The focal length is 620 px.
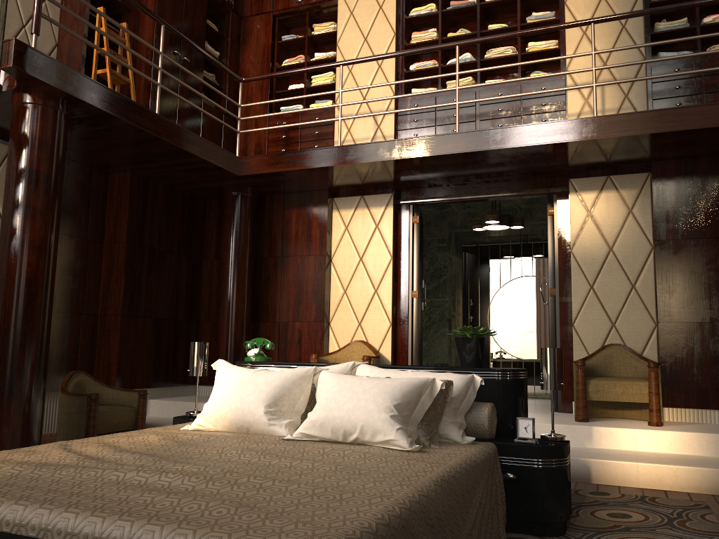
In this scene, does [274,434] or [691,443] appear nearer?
[274,434]

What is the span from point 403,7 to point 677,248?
3315 millimetres

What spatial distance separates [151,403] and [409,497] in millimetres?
4349

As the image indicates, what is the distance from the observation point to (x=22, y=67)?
339cm

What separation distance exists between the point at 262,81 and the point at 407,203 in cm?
206

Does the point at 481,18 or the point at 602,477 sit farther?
the point at 481,18

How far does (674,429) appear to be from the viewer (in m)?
3.98

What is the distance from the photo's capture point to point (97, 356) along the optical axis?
16.9ft

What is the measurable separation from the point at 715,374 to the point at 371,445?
321 centimetres

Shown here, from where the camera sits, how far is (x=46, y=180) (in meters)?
3.65

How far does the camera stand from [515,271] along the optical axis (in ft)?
22.9

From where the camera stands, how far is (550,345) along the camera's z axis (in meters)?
5.08

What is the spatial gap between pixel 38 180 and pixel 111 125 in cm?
76

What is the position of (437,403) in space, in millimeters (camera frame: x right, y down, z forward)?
(312, 536, 2483)

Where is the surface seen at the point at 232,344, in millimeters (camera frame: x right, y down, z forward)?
(-1117, 659, 5486)

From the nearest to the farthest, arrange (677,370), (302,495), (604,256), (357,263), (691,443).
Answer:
1. (302,495)
2. (691,443)
3. (677,370)
4. (604,256)
5. (357,263)

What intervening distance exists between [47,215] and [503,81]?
3232 millimetres

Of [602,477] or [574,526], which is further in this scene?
[602,477]

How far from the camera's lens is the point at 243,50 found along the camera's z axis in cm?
648

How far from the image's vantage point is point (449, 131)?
5525 mm

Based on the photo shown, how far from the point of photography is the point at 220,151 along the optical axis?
5.10m

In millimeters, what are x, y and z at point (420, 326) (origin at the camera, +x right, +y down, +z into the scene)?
(563, 531, 5776)

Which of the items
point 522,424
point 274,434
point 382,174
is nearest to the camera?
point 274,434
